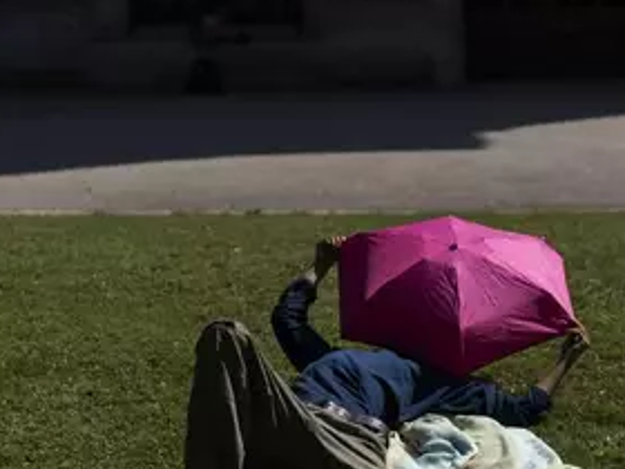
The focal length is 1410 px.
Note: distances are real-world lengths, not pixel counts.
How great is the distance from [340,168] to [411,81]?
364 inches

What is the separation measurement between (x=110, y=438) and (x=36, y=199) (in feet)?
22.4

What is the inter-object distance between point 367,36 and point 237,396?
61.0ft

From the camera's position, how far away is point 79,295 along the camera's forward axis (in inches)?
340

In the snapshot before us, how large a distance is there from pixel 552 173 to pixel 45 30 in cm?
1308

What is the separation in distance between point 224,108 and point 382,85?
3379 mm

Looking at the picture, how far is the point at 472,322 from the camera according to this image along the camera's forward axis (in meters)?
5.52

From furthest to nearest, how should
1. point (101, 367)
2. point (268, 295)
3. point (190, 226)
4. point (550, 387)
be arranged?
point (190, 226) → point (268, 295) → point (101, 367) → point (550, 387)

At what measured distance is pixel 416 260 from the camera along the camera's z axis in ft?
18.8

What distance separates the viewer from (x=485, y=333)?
553 cm

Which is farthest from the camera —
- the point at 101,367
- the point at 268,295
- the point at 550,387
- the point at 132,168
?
the point at 132,168

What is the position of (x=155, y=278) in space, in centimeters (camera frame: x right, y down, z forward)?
(-99, 27, 906)

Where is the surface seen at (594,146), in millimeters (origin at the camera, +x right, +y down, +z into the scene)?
(3119, -975, 15433)

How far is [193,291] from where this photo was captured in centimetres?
868

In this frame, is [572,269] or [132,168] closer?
[572,269]

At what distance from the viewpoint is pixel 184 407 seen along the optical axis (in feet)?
21.4

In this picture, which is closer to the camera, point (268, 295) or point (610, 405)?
point (610, 405)

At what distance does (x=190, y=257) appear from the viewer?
31.4 feet

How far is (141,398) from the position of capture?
263 inches

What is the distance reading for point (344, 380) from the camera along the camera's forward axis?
215 inches

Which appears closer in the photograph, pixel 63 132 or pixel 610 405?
pixel 610 405

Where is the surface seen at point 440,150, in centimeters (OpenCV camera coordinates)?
(137, -90, 1509)

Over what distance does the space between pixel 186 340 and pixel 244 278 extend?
4.47 ft
